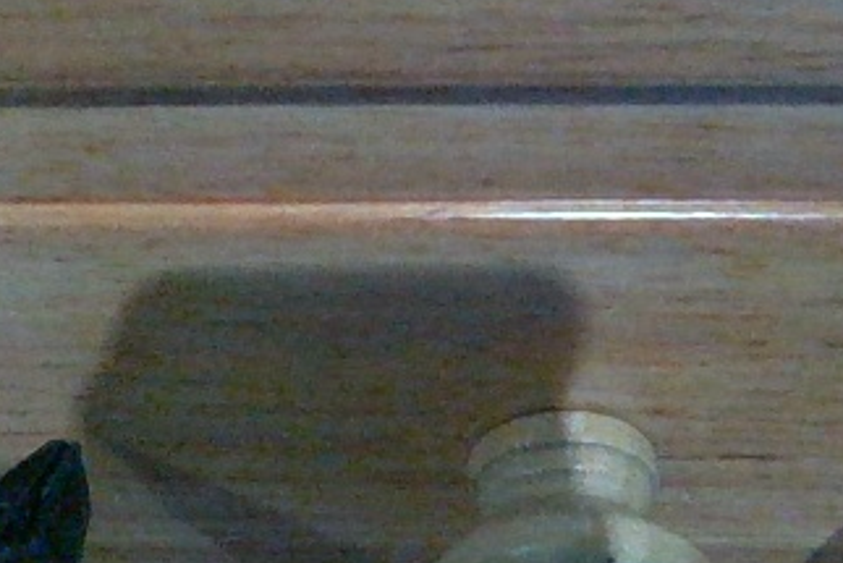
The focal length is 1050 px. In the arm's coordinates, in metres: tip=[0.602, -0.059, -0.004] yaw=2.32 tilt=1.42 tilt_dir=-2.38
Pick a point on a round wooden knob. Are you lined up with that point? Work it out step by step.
Round wooden knob: pixel (572, 559)
Spot straight below the gripper: (496, 489)
Error right in the picture ≈ 0.004 m
Error up in the picture ≈ -0.015 m
Picture right, in the arm's axes = (cos(yaw), sin(yaw)) = (cos(2.32), sin(2.32)) = (-0.681, 0.732)
Picture up, in the arm's axes = (-sin(yaw), cos(yaw)) = (-0.732, -0.681)
Move = error right · picture right + error up · picture up = 0.004 · (-0.681, 0.732) + (-0.015) · (-0.732, -0.681) = (0.008, 0.013) m
Goal = tip + move = (0.602, -0.059) + (0.008, 0.013) = (0.610, -0.046) m
Length of the move = √(0.008² + 0.013²) = 0.015 m
Lined up (within 0.02 m)? 0.015 < 0.02, so yes
